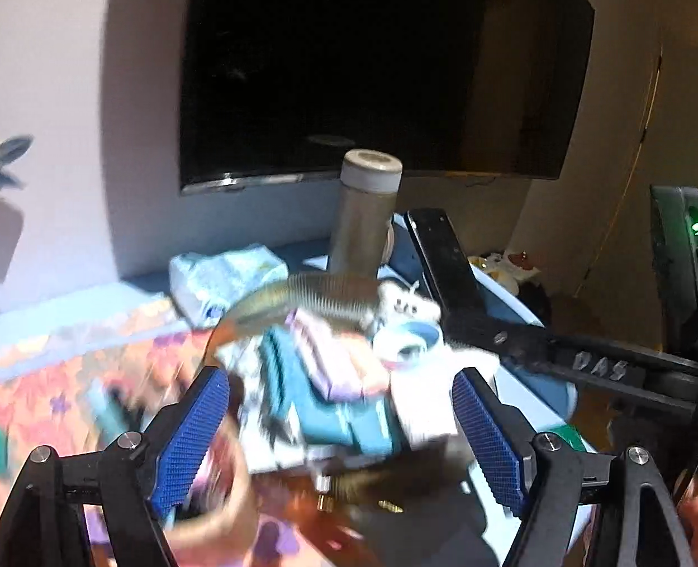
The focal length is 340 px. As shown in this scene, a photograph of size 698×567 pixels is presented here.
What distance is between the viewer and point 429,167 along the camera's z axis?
20.10 inches

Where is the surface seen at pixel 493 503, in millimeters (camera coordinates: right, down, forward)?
(142, 214, 264)

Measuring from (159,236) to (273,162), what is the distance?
0.207 m

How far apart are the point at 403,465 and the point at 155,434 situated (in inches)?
10.82

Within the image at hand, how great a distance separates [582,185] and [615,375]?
5.540 ft

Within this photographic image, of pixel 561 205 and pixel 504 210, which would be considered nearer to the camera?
pixel 504 210

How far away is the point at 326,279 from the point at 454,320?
0.239m

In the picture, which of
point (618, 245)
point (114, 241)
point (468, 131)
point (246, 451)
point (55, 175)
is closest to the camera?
point (246, 451)

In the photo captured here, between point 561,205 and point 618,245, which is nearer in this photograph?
point 561,205

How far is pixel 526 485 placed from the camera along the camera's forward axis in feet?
0.210

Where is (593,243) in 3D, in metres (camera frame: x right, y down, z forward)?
(1.696, -0.266, 1.933)

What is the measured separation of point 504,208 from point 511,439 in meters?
1.017

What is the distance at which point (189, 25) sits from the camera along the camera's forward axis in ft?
0.726

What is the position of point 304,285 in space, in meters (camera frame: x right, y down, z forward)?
(-0.051, 0.003, 0.397)

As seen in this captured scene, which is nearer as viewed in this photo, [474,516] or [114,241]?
[474,516]

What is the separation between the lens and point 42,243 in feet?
1.039

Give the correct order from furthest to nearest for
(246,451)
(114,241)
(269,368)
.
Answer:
(114,241), (269,368), (246,451)

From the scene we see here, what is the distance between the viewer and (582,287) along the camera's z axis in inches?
82.11

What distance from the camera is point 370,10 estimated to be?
0.305 m

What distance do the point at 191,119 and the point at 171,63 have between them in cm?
11.8

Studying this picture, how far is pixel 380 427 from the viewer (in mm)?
268

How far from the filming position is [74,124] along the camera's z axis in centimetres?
27.1

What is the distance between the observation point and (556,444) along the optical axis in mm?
70
